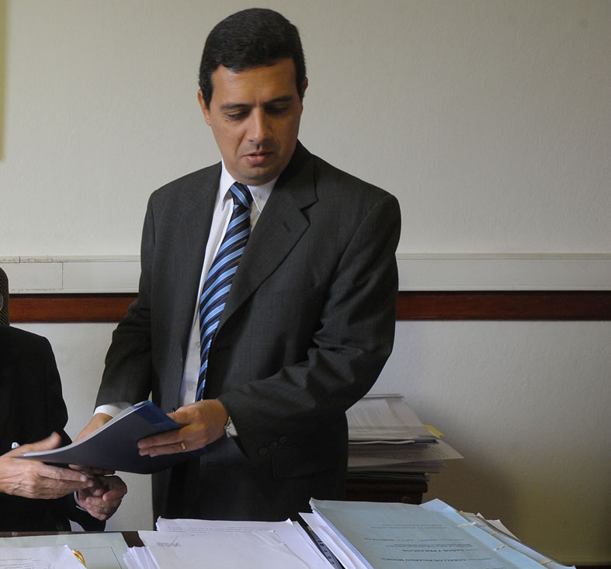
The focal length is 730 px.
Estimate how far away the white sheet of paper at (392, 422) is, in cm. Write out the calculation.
Edge pixels: (349, 439), (438, 436)
Physical size: about 27.3 cm
Size in pixels = sqrt((438 - 349)^2 + (439 - 436)^2) = 89 px
Distance from the camera = focal length * physical size / size in pixels = 730 * 27.3 / 89 = 223.9 cm
